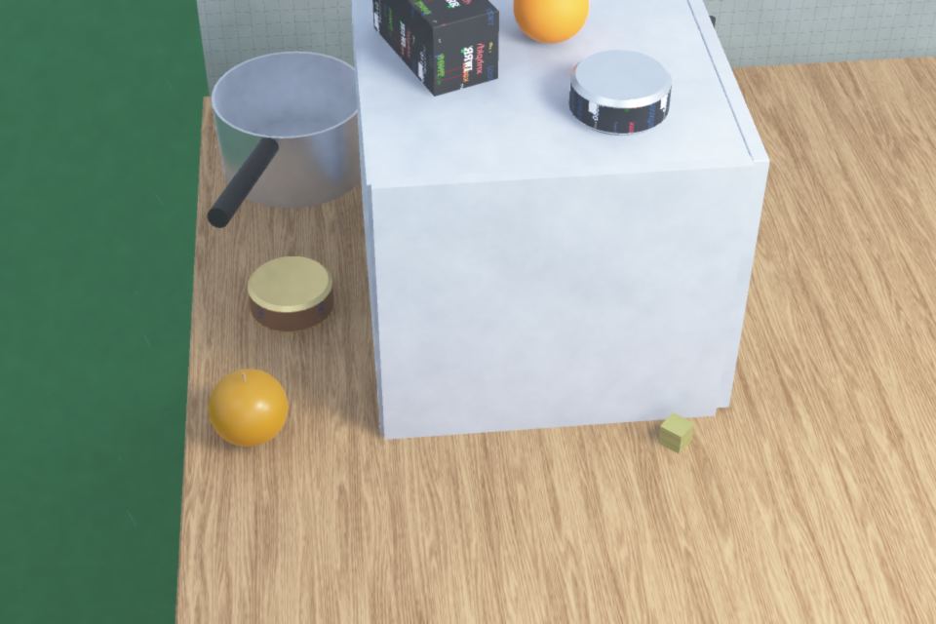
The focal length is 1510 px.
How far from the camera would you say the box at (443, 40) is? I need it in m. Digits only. 1.27
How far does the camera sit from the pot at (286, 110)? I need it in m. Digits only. 1.76
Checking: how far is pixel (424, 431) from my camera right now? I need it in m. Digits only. 1.39
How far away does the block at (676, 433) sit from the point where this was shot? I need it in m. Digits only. 1.37
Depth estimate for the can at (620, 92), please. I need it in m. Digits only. 1.24
